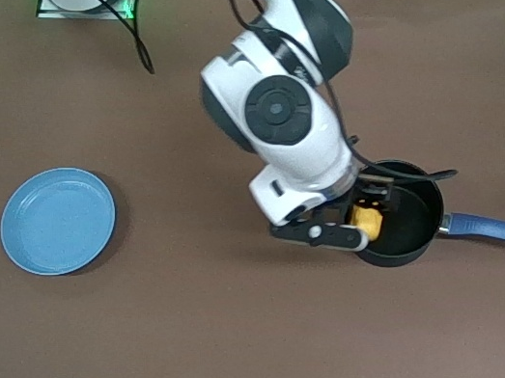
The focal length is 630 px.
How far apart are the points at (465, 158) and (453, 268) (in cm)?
21.3
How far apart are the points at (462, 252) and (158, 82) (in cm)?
65.6
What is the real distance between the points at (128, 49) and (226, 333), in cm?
60.0
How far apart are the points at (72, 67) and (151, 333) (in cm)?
55.2
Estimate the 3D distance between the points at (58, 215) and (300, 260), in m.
0.438
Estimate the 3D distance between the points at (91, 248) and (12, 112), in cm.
32.7
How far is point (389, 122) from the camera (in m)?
1.182
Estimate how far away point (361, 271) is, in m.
1.087
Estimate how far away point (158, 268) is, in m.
1.090
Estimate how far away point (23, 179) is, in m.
1.135
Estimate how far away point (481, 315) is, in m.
1.064
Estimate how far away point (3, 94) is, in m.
1.200
